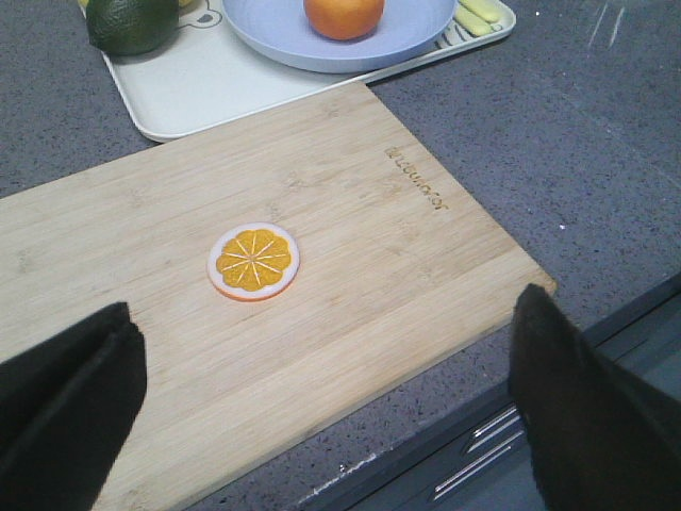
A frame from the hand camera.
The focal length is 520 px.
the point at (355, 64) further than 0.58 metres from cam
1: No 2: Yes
1
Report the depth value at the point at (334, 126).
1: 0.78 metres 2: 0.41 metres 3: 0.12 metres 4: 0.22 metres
2
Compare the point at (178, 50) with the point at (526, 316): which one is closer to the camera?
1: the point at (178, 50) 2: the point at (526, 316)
2
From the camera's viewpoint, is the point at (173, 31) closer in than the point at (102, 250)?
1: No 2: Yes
1
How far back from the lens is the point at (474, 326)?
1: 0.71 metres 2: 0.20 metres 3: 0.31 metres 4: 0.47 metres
3
